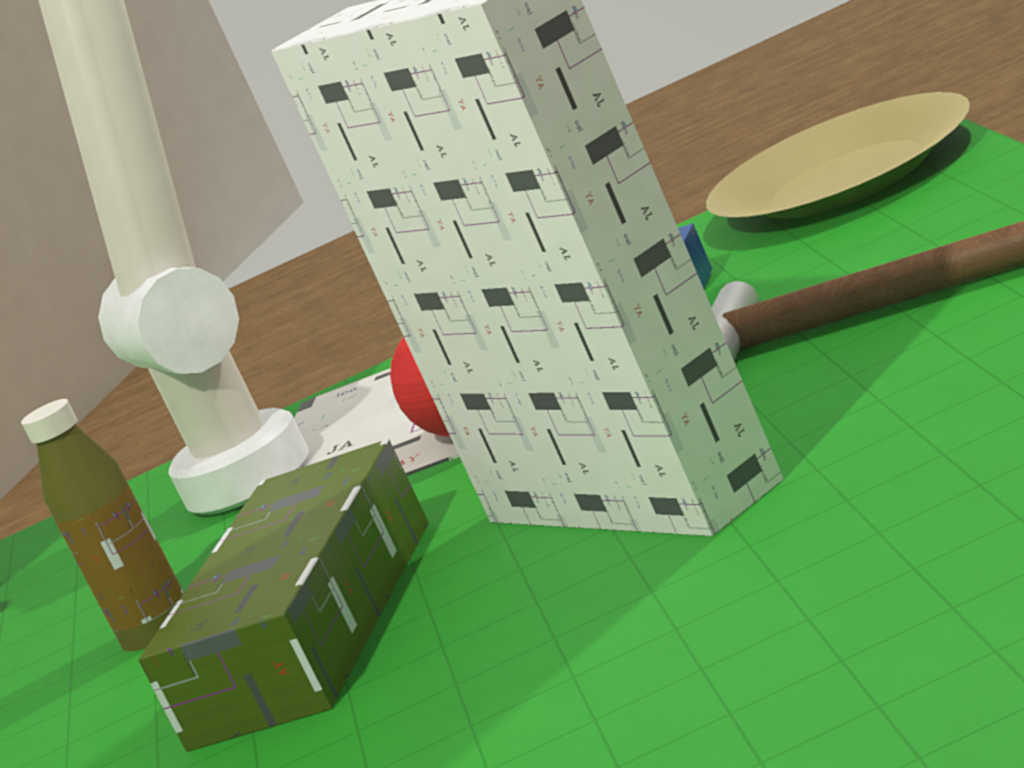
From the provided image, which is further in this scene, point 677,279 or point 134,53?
point 134,53

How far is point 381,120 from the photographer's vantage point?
1.276 m

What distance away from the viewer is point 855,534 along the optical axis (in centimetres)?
118.0

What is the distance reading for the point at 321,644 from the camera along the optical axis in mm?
1262

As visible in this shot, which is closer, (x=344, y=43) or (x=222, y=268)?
(x=344, y=43)

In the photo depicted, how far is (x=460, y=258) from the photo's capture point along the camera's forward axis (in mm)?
1288

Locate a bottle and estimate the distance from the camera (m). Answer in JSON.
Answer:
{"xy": [103, 526], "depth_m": 1.430}

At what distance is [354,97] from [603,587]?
0.290 m

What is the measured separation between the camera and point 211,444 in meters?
1.630

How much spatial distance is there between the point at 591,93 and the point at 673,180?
4.114 meters

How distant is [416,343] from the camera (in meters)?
1.364

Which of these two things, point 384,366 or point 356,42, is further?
point 384,366

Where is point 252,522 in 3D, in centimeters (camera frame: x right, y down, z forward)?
(-14.9, 7.9, 139.2)

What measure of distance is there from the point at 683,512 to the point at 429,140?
0.233 meters

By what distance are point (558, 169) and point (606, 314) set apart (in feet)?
0.260

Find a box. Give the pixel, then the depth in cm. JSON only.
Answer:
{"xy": [286, 598], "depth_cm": 125.2}

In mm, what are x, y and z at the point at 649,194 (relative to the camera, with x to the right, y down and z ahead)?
(70, -96, 1227)

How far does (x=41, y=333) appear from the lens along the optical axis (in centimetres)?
548.7

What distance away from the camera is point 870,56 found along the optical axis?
558.5 centimetres
